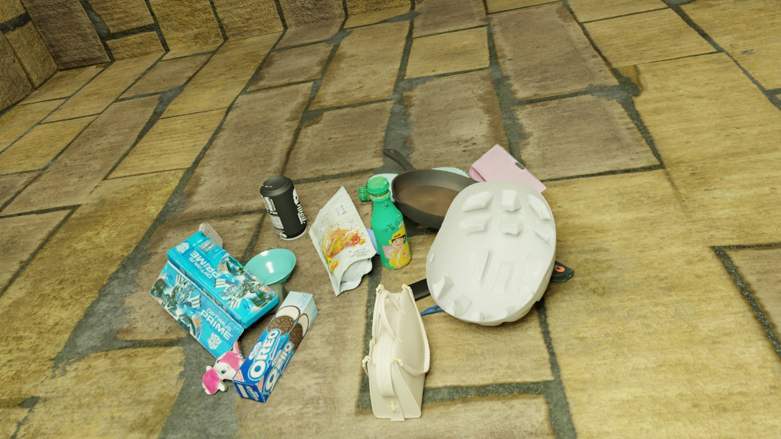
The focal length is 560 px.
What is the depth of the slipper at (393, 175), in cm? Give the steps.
Opposite edges: (370, 178), (460, 169)
True size across the line of sight ≈ 22.1 cm
Apparent size = √((460 - 370)² + (178 - 169)²) = 90 px
Distance from the camera = focal length × true size / apparent size = 560 × 22.1 / 90 = 137.5 cm
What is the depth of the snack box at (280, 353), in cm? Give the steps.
Opposite edges: (307, 293), (244, 398)
True size across the line of sight ≈ 23.2 cm
Apparent size = √((307 - 244)² + (398 - 293)²) = 122 px
Distance from the camera = focal length × true size / apparent size = 560 × 23.2 / 122 = 106.5 cm
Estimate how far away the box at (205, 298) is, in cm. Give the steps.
Opposite edges: (170, 249), (248, 327)
True size across the line of sight ≈ 22.2 cm
Apparent size = √((248 - 170)² + (327 - 249)²) = 110 px
Distance from the camera = focal length × true size / apparent size = 560 × 22.2 / 110 = 113.0 cm
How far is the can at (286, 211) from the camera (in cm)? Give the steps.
Opposite edges: (272, 177), (295, 238)
True size across the line of sight ≈ 15.9 cm
Apparent size = √((295 - 272)² + (238 - 177)²) = 65 px
Distance from the camera = focal length × true size / apparent size = 560 × 15.9 / 65 = 137.0 cm
